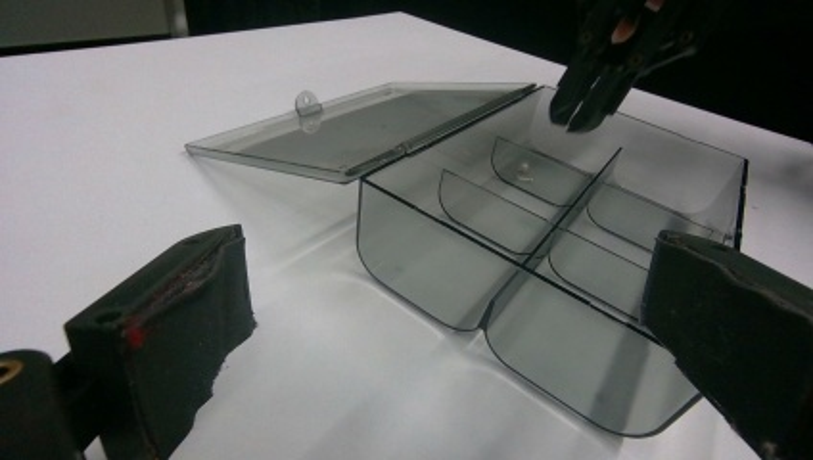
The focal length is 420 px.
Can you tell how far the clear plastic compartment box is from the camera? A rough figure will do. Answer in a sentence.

The depth is 22 cm.

